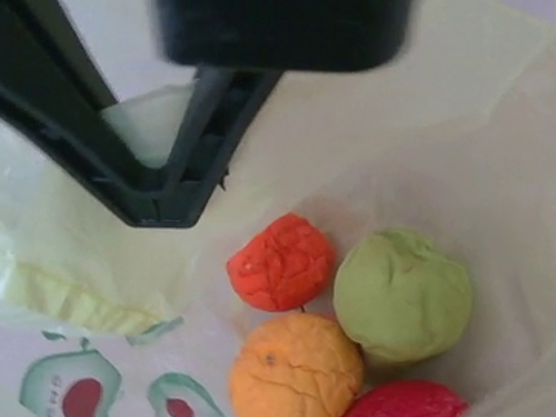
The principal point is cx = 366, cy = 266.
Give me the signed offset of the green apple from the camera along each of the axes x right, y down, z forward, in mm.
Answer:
17, 12, 267
